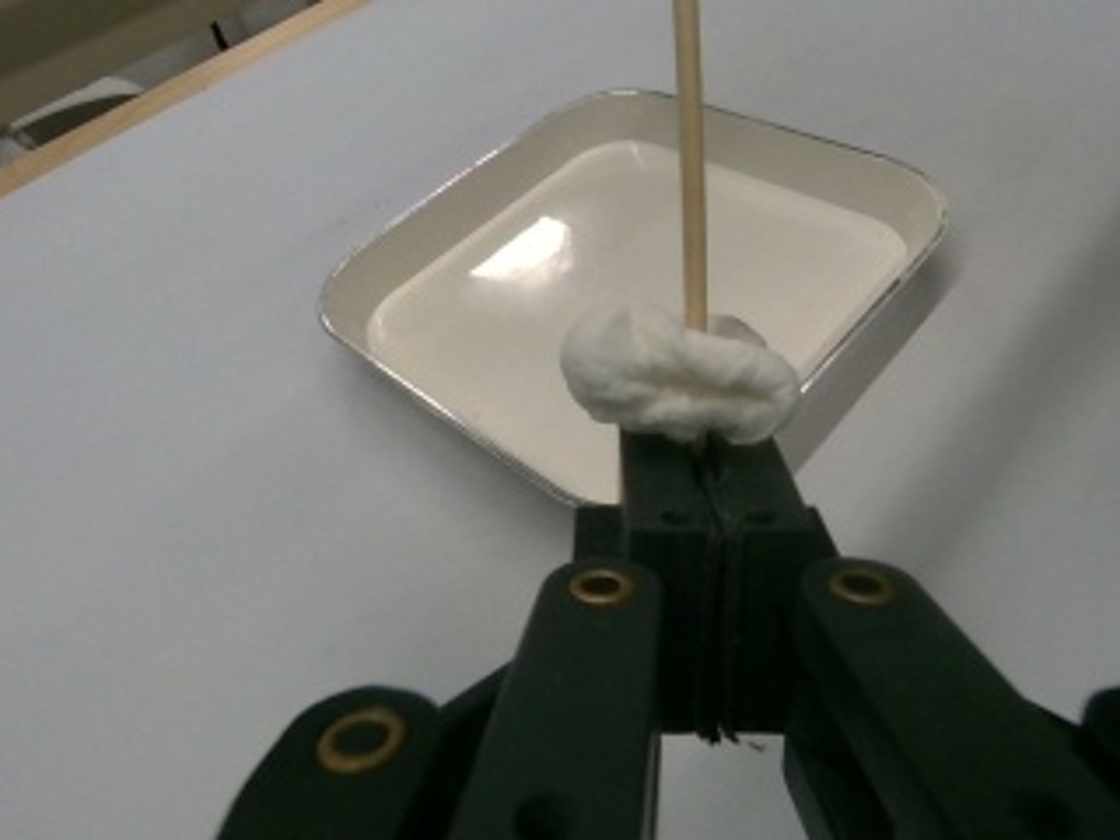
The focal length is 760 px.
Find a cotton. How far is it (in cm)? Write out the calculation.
Pixel: (666, 379)
Endpoints: (671, 435), (685, 327)
Apparent span = √((685 − 671)² + (435 − 327)²) = 109 px
Physical span ≈ 1.5 cm
Distance from the camera = focal length × physical span / apparent span = 760 × 1.5 / 109 = 10.5 cm
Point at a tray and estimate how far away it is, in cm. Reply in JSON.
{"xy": [544, 236], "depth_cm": 26.5}
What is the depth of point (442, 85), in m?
0.353
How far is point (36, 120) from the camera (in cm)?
147.2
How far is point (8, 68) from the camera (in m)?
1.094
